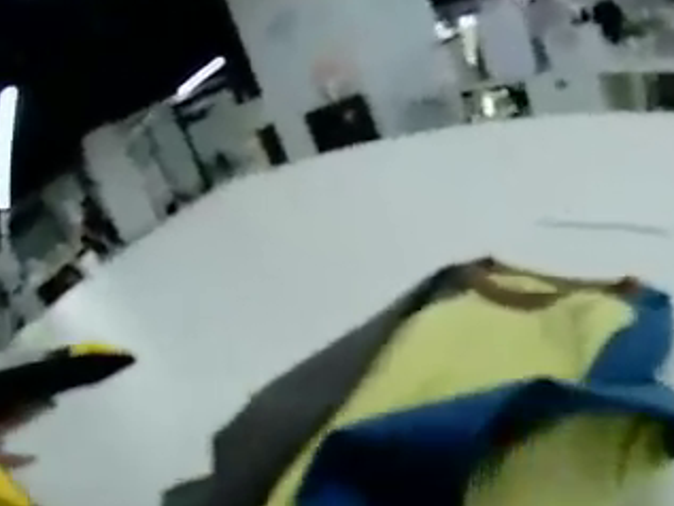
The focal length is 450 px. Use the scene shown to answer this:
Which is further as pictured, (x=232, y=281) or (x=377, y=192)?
(x=377, y=192)

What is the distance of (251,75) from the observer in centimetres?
322.7

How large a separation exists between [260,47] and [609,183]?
3.080m

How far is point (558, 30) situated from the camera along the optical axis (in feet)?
6.425

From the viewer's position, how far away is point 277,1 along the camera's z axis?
2754 mm

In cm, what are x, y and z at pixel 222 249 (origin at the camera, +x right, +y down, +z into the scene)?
(-22.5, -1.2, 85.6)

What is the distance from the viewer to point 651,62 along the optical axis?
6.031 feet

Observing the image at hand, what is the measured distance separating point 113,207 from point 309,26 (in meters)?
4.057

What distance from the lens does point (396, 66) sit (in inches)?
110.27

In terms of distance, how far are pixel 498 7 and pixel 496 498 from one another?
252.0cm

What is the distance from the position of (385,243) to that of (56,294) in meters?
4.969

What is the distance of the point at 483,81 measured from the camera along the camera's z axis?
7.630 ft

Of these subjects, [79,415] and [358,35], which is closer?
[79,415]

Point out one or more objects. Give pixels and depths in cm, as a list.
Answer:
- garment [451, 502]: 13.7 cm

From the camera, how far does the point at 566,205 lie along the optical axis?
1.496ft

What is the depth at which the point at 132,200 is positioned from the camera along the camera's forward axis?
5713mm

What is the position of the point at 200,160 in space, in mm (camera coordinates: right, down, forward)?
(-1955, -1380, 6124)

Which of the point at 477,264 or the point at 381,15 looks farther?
the point at 381,15
